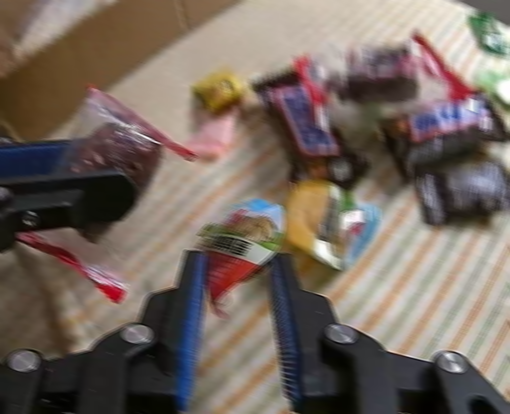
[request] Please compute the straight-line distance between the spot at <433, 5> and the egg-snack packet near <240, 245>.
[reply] They're about 0.27 metres apart.
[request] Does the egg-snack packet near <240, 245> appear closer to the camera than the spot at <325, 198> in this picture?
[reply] Yes.
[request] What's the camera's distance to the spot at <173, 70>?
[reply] It's roughly 0.24 metres from the lens.
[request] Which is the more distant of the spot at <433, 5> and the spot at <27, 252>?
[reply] Looks like the spot at <433, 5>.
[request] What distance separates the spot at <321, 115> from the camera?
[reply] I'd say 0.18 metres.
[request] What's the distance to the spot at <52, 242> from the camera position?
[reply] It's roughly 0.13 metres from the lens.
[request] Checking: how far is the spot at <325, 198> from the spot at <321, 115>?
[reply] About 0.04 metres.
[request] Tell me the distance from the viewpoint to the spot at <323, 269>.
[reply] 0.16 metres, roughly.
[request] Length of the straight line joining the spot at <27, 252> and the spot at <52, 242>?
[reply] Close to 0.07 metres.
